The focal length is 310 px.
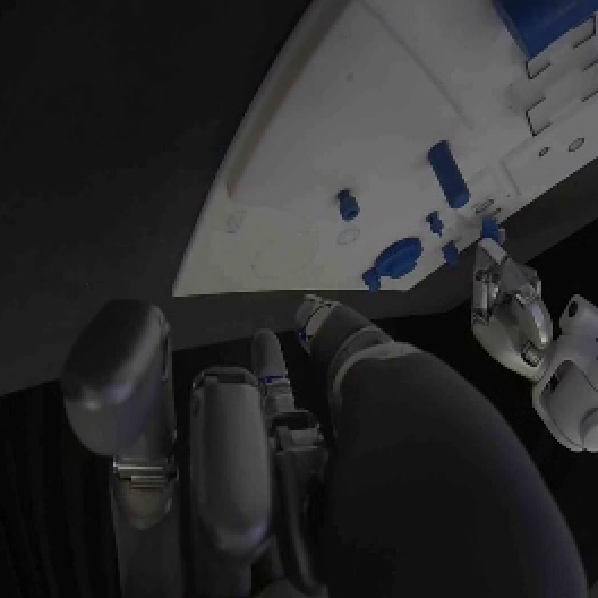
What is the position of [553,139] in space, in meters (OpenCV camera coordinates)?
(0.234, -0.141, 0.222)

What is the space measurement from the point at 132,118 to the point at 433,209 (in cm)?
27.1

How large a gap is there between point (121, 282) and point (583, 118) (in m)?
0.413

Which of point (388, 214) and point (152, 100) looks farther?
point (388, 214)

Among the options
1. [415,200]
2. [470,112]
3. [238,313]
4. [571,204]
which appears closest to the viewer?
[470,112]

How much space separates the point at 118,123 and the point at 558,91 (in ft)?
0.866

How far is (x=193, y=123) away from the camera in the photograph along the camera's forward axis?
14.9cm

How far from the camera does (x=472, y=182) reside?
26.9cm

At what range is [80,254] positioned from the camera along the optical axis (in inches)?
6.95

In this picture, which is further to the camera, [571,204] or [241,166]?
[571,204]

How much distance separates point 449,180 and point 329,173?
0.079m

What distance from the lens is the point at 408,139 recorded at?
180mm

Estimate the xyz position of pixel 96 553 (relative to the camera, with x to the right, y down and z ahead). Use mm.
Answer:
(-630, 545, 662)

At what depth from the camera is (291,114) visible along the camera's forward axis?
14.0cm

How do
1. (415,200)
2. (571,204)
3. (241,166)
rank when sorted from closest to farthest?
(241,166)
(415,200)
(571,204)

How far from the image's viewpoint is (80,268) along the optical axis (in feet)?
0.604

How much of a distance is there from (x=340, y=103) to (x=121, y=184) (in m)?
0.120

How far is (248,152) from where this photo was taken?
15.5 centimetres

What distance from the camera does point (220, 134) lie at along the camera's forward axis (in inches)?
6.37

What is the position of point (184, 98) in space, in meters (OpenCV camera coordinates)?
(-0.056, -0.078, 0.136)

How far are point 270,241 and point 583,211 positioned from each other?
645mm

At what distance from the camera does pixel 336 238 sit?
0.934 ft

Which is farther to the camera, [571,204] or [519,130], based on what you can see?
[571,204]
